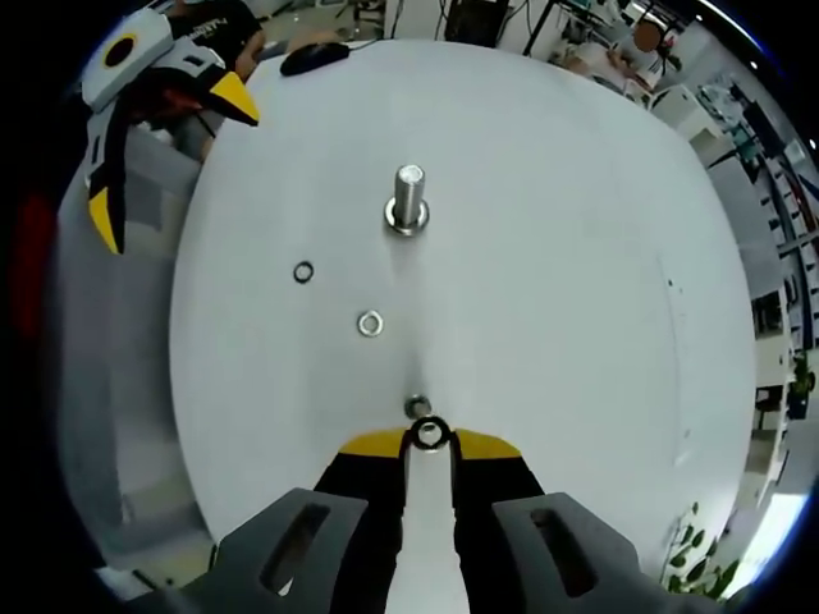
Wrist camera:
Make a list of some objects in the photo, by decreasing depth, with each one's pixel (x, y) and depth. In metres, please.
1. silver metal washer: [416, 227]; 0.204 m
2. silver metal washer: [370, 324]; 0.203 m
3. silver metal bolt: [416, 407]; 0.190 m
4. silver metal bolt: [406, 212]; 0.188 m

